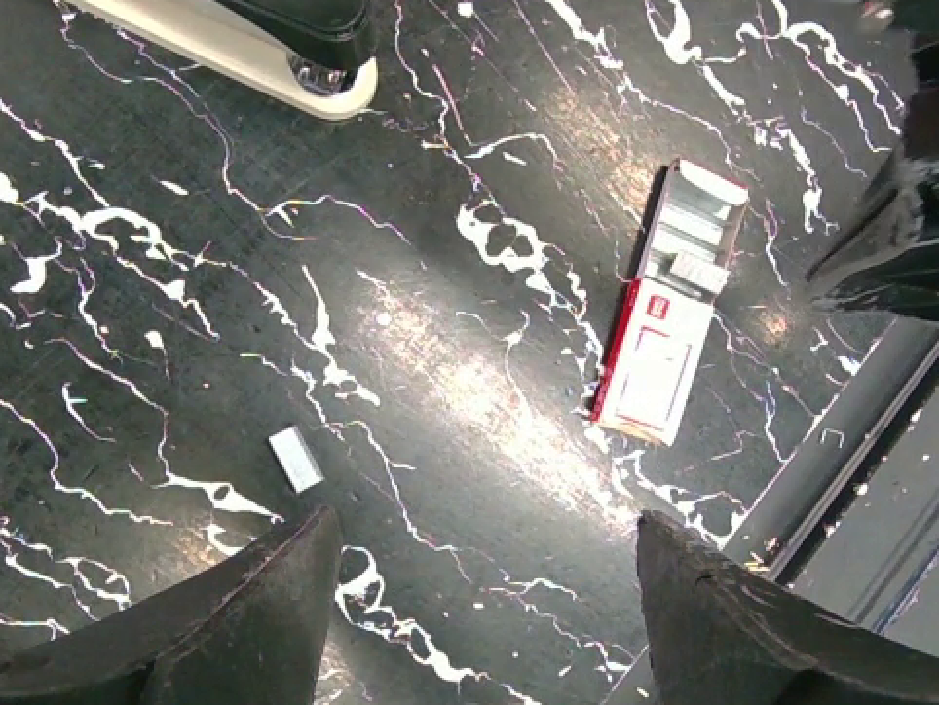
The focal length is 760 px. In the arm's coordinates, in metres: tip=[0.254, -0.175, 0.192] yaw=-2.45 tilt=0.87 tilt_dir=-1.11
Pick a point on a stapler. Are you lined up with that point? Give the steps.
Stapler: pixel (271, 22)
Spot straight below the gripper: (372, 462)
Offset right in the picture ≈ -0.043 m
Offset up in the picture ≈ 0.151 m
Picture right, in the arm's axes = (cos(yaw), sin(yaw)) = (cos(-2.45), sin(-2.45)) = (-0.770, -0.638)
Picture up, in the arm's axes = (-sin(yaw), cos(yaw)) = (0.638, -0.770)
Move = offset right × picture right + offset up × picture up = -0.043 × (-0.770, -0.638) + 0.151 × (0.638, -0.770) = (0.129, -0.089) m
Goal = tip + move = (0.254, -0.175) + (0.129, -0.089) = (0.383, -0.264) m
Distance to move = √(0.129² + (-0.089)²) = 0.157 m
Lined up (within 0.02 m)? 0.157 ≥ 0.02, so no
